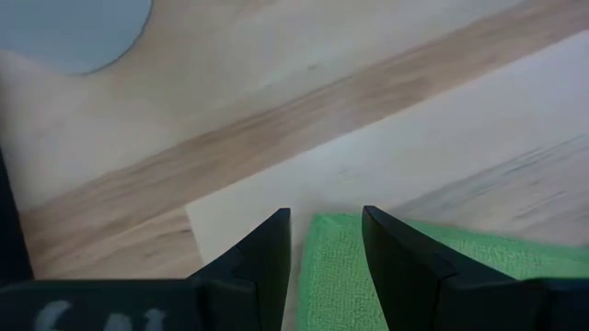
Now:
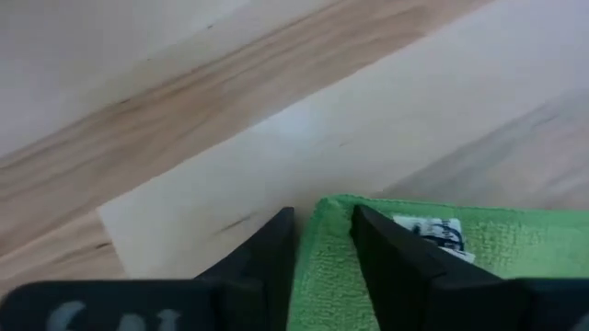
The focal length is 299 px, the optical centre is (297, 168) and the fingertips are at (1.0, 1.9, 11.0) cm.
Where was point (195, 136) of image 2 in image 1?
[254, 162]
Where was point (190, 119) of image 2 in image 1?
[252, 150]
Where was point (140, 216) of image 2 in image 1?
[212, 215]
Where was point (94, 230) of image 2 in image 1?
[183, 220]
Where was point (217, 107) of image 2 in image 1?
[271, 143]
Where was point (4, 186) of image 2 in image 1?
[125, 186]
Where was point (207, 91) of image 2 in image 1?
[265, 132]
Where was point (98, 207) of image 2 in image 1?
[186, 206]
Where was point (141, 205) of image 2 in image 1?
[213, 207]
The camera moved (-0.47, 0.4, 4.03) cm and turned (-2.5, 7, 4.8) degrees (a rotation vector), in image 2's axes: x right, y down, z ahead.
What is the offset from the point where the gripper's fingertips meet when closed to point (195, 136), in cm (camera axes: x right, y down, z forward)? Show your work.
Match in image 1: (254, 162)
Lens distortion: small
Without the rotation = (254, 162) rotated by (2.5, -7, -4.8) degrees = (215, 154)
Shift in x = 215 - 195 = 20 px
Pixels from centre = 215 - 297 = -82 px
Depth = (focal length × move right - pixels from centre × move ahead) / shift = (299 × (-0.47) - (-82) × 4.03) / 20 = (-140.53 - (-330.46)) / 20 = 189.93 / 20 = 9.5 cm
Right of the camera = (x - centre x) × depth / focal length = (195 - 297) × 9.5 / 299 = -3.2 cm
Down from the camera = (y - centre y) × depth / focal length = (136 - 168) × 9.5 / 299 = -1.0 cm
From the fingertips = (right, down, depth) - fingertips = (-3.2, -1.0, 9.5) - (1.0, 1.9, 11.0) = (-4.2, -2.9, -1.5) cm
Would closing now pinch that exact spot? no
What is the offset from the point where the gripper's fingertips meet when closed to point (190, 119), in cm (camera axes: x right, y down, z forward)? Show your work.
Match in image 1: (252, 150)
Lens distortion: small
Without the rotation = (252, 150) rotated by (2.5, -7, -4.8) degrees = (212, 142)
Shift in y = 142 - 119 = 23 px
Pixels from centre = 142 - 168 = -26 px
Depth = (focal length × move down - pixels from centre × move ahead) / shift = (299 × 0.4 - (-26) × 4.03) / 23 = (119.6 - (-104.78)) / 23 = 224.38 / 23 = 9.8 cm
Right of the camera = (x - centre x) × depth / focal length = (190 - 297) × 9.8 / 299 = -3.5 cm
Down from the camera = (y - centre y) × depth / focal length = (119 - 168) × 9.8 / 299 = -1.6 cm
From the fingertips = (right, down, depth) - fingertips = (-3.5, -1.6, 9.8) - (1.0, 1.9, 11.0) = (-4.5, -3.5, -1.2) cm
Would closing now pinch that exact spot? no
